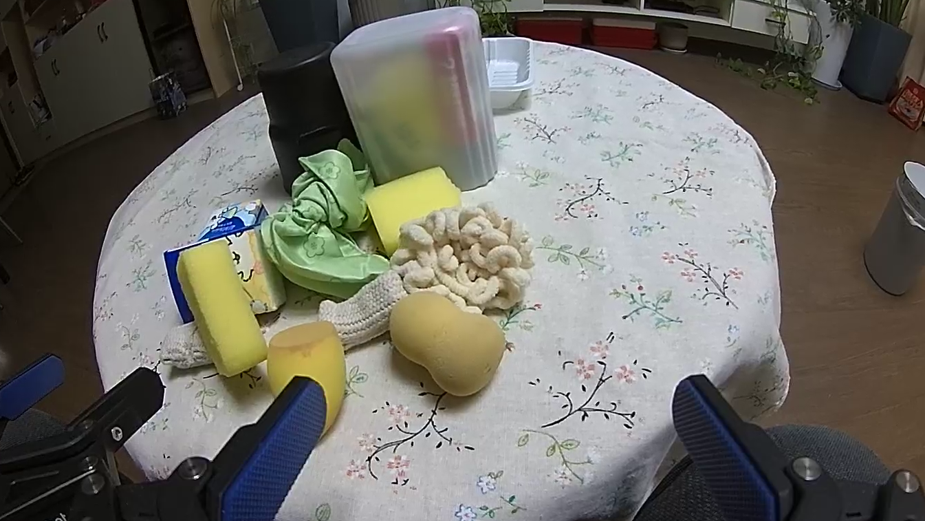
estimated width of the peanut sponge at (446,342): 3 centimeters
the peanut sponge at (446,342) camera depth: 18 centimeters
